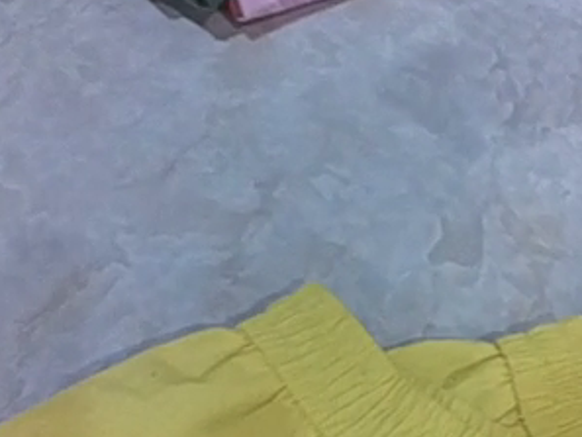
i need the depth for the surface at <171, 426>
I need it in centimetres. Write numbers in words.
twenty-six centimetres

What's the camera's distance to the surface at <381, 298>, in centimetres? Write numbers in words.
thirty-three centimetres

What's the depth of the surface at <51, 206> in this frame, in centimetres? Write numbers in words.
thirty-six centimetres

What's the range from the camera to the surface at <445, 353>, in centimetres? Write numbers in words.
thirty centimetres

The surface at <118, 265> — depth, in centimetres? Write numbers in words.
thirty-four centimetres

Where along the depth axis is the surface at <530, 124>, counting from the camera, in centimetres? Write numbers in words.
forty centimetres

